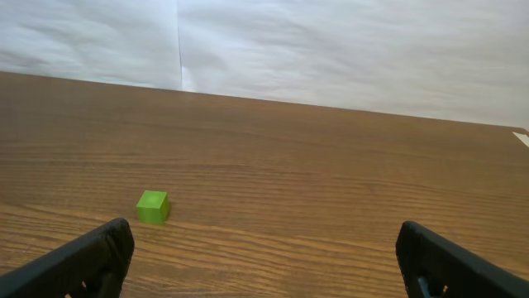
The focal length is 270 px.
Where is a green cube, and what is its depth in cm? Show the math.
Pixel: (153, 204)
Endpoints: (136, 205), (168, 209)
Apparent size = √((168 − 136)² + (209 − 205)²) = 32 px
Actual size ≈ 3.5 cm
Distance = focal length × actual size ÷ apparent size = 270 × 3.5 ÷ 32 = 29.5 cm
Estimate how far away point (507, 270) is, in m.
0.30
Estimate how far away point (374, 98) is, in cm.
61.2
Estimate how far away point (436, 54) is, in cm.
54.7
